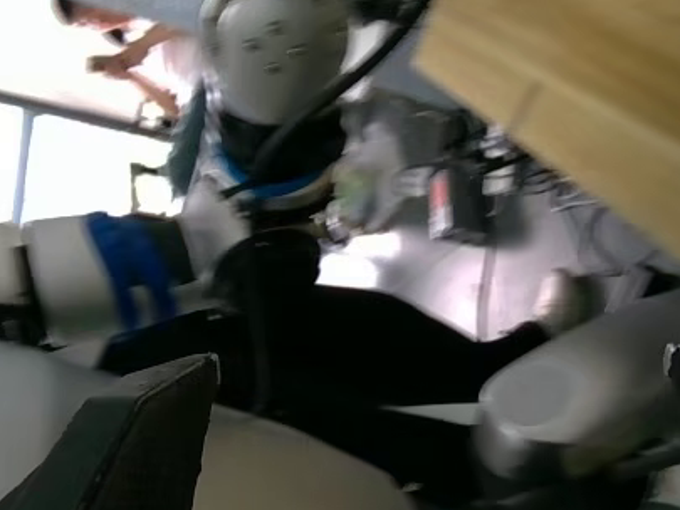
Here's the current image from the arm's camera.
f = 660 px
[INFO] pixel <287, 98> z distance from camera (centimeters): 30.0
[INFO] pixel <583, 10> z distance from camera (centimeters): 44.8
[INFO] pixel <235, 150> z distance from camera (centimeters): 31.8
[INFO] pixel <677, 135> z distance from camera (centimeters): 35.7
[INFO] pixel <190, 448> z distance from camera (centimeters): 9.3
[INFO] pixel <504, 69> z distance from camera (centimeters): 52.1
